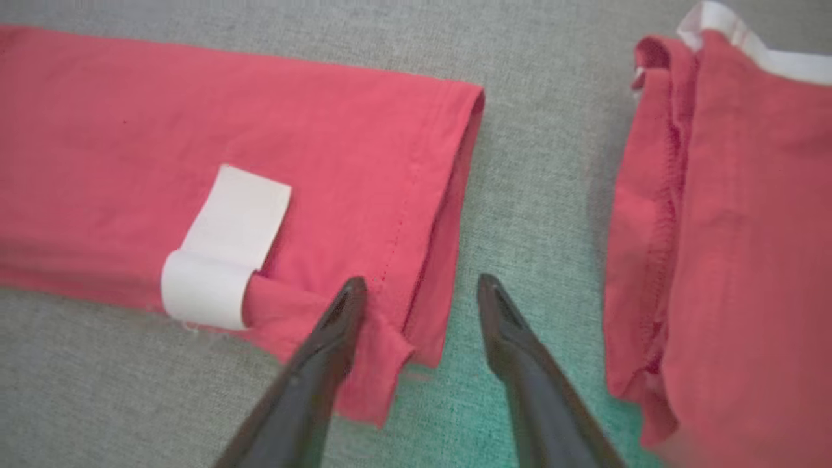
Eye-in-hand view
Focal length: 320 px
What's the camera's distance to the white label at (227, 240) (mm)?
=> About 117 millimetres
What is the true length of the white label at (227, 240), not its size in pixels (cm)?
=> About 5.9 centimetres
